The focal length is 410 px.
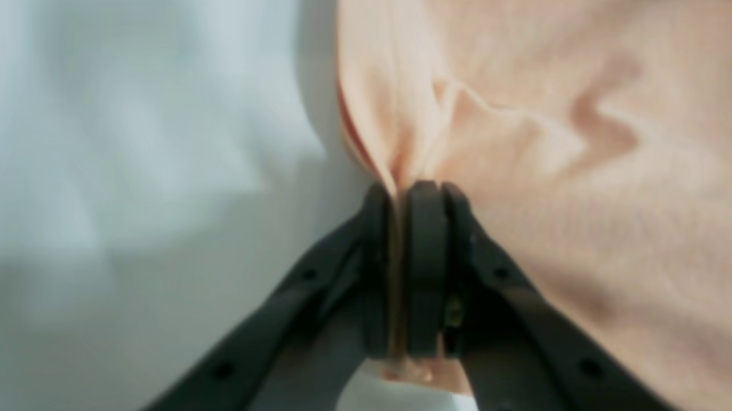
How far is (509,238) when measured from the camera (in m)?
0.119

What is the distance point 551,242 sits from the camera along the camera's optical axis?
0.118 meters

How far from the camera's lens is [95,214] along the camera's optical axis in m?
0.136

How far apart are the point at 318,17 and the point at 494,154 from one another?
75mm

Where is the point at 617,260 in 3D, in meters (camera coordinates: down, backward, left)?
(0.017, -0.117, -0.077)

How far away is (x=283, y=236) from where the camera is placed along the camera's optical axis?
136 millimetres

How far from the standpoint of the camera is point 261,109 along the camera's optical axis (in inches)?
5.51

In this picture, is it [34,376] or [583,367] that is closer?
[583,367]

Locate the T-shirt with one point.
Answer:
(637, 184)

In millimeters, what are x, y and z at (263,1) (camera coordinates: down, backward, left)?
(-67, -144, 33)

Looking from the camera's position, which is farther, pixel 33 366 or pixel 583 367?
pixel 33 366

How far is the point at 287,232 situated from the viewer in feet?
0.445

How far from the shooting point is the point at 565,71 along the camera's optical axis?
12.9cm

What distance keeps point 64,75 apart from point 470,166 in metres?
0.129

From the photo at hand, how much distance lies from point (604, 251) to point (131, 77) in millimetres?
157

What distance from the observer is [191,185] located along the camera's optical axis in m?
0.137
